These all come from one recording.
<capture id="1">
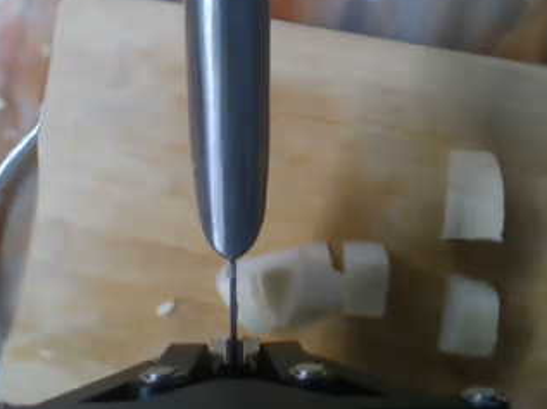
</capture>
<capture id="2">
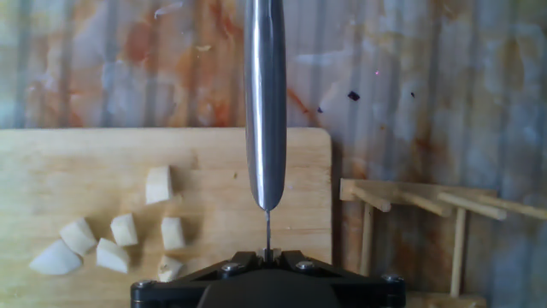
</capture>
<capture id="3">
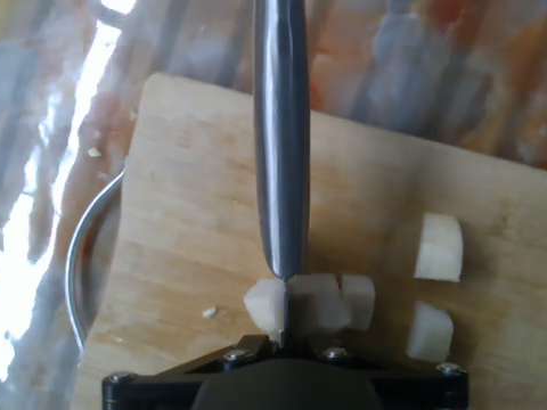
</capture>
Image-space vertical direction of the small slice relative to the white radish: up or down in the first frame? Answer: Up
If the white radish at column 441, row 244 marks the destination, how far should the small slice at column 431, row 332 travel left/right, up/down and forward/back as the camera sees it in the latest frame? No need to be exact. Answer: 0 centimetres to the right, then 5 centimetres up, then 1 centimetre back
